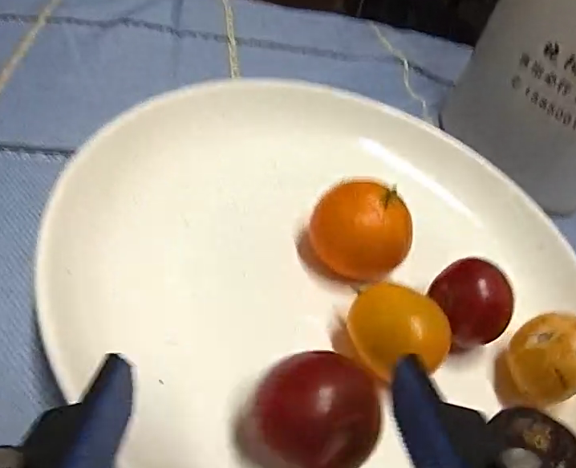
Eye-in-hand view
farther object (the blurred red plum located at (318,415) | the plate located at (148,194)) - the plate
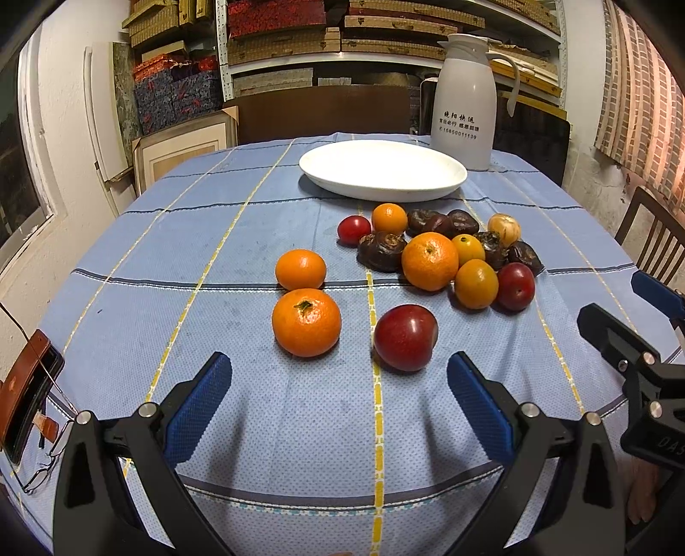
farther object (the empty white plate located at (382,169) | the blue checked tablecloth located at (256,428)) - the empty white plate
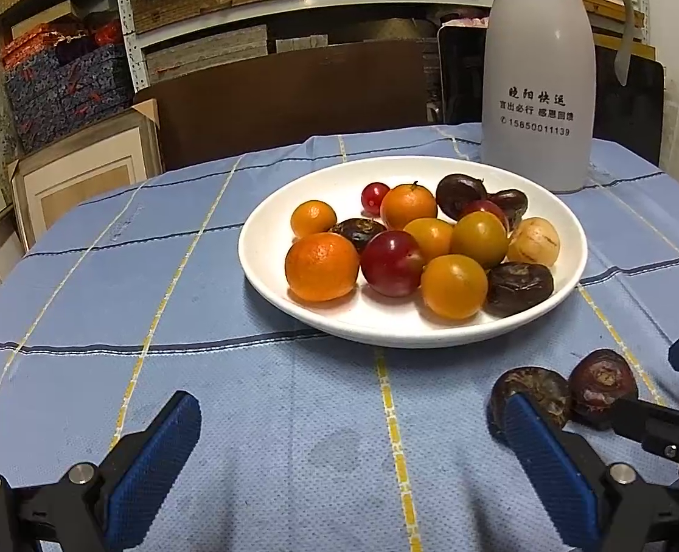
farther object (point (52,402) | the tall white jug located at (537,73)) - the tall white jug located at (537,73)
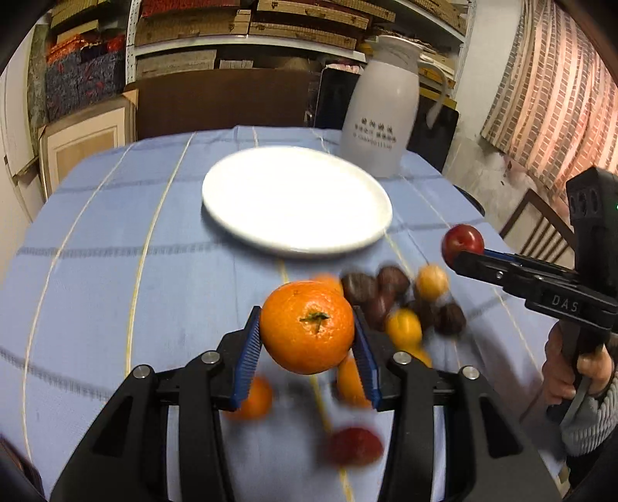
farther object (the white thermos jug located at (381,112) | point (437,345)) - the white thermos jug located at (381,112)
